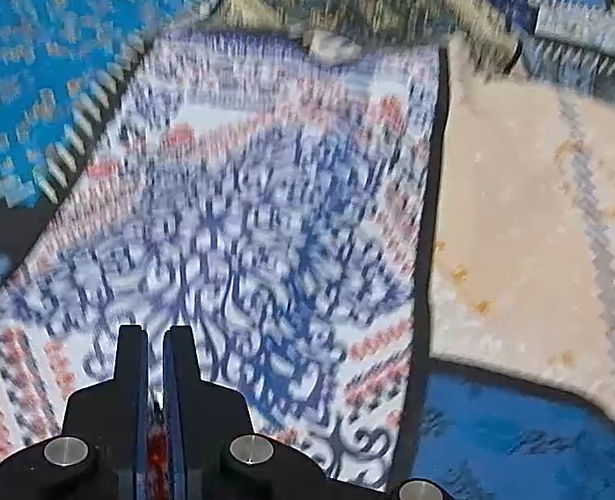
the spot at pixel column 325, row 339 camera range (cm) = 16.9
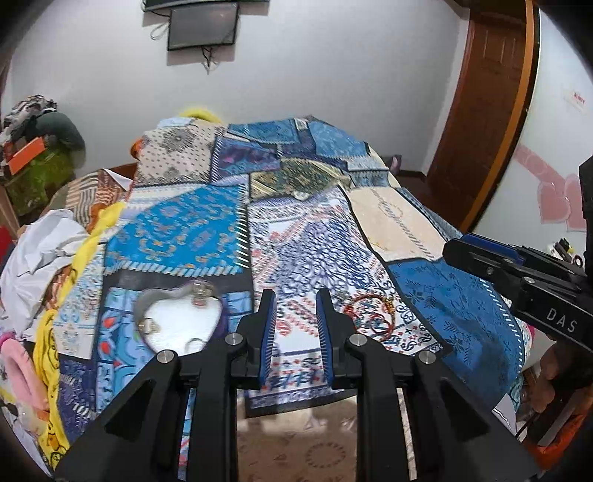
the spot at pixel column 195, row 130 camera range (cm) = 57.4
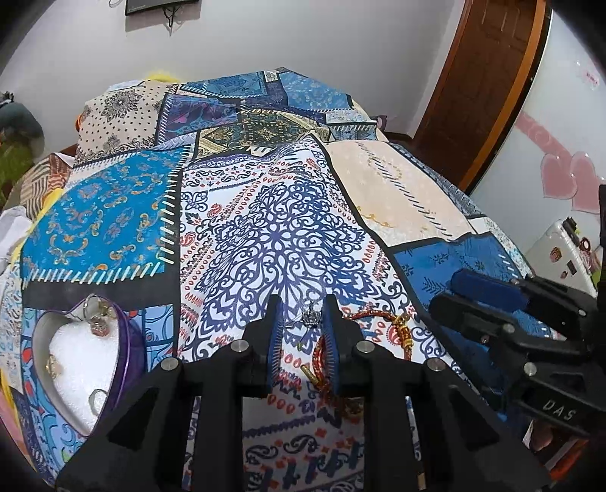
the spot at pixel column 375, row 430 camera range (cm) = 4.4
